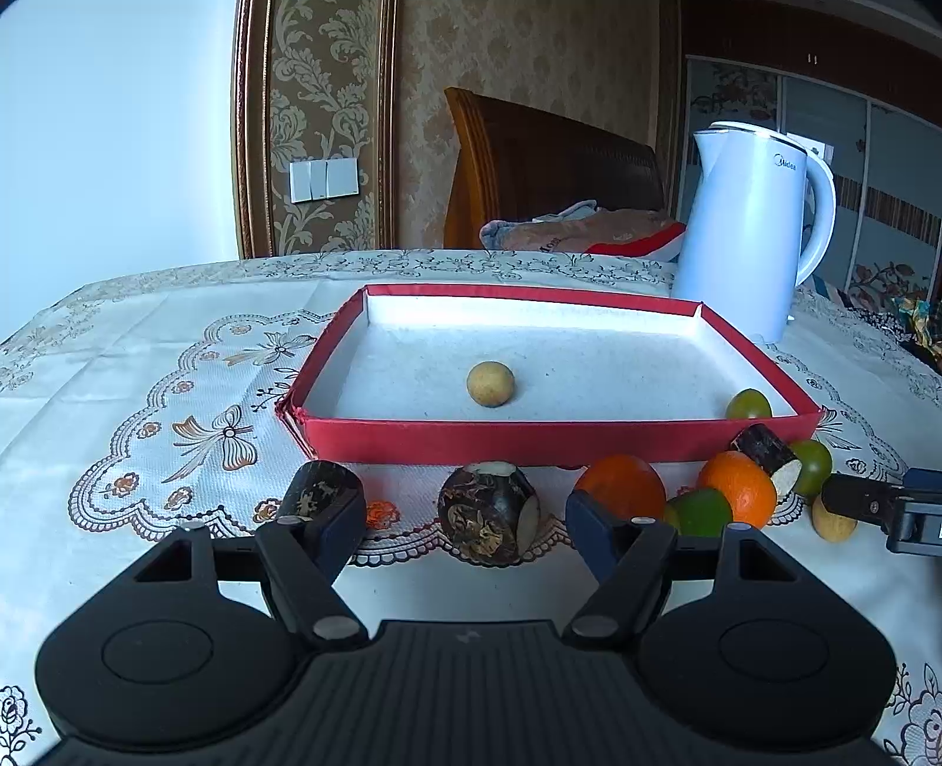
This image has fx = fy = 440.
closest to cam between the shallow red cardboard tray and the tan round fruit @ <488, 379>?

In the depth comparison of the shallow red cardboard tray and the tan round fruit @ <488, 379>, the closer one is the shallow red cardboard tray.

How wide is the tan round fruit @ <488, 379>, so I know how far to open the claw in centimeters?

The tan round fruit @ <488, 379> has a width of 2.8 centimeters.

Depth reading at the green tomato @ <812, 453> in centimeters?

From where the picture was taken, the green tomato @ <812, 453> is about 19.5 centimeters away.

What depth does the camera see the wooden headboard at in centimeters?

The wooden headboard lies at roughly 129.9 centimeters from the camera.

